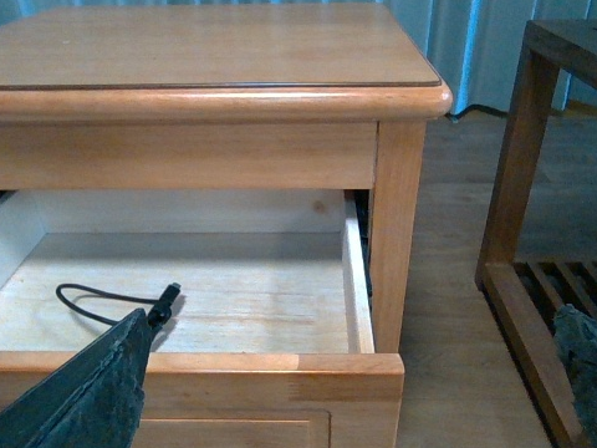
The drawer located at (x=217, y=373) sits 26 centimeters from the camera.
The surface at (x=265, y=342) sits 41 centimeters from the camera.
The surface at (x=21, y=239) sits 51 centimeters from the camera.
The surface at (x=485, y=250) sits 87 centimeters from the camera.
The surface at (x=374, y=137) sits 38 centimeters from the camera.
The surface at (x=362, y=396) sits 27 centimeters from the camera.
